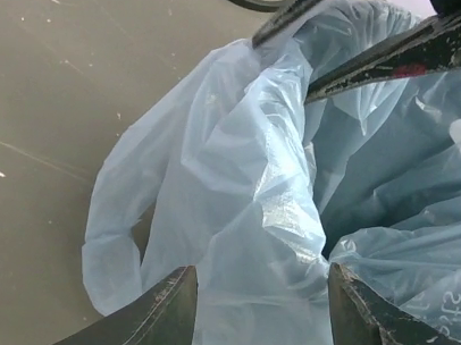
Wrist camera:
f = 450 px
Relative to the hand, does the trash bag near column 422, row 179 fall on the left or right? Right.
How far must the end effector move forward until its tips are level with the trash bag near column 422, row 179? Around 134mm.
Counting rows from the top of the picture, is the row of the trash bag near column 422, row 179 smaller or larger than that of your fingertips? Smaller.
